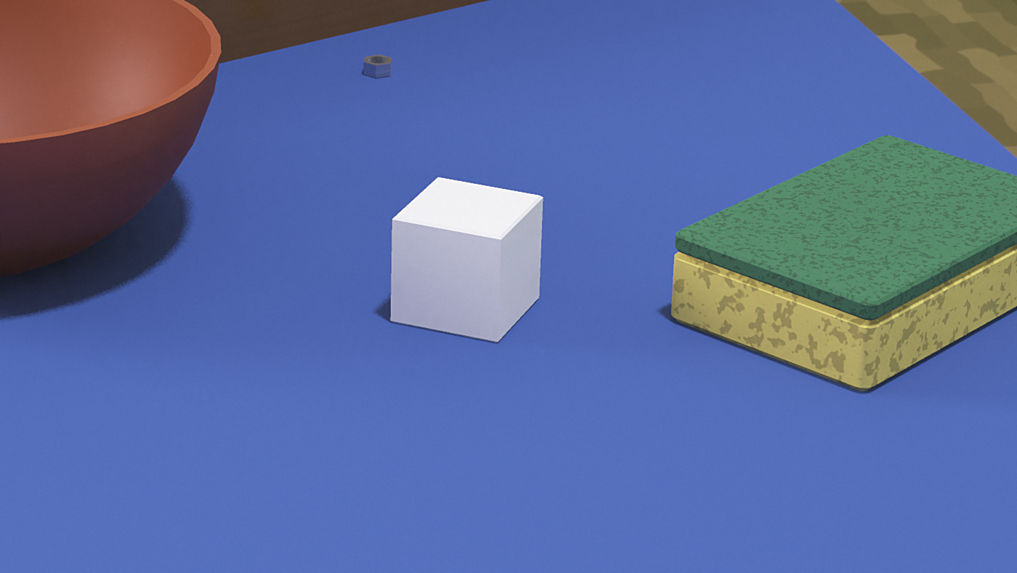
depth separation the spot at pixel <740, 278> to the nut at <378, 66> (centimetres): 19.8
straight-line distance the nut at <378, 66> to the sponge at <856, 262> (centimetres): 26.0
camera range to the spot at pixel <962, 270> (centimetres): 91.6
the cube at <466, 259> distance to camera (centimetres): 91.1
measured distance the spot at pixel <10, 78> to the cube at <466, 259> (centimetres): 19.9
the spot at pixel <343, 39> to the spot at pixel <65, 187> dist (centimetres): 26.3
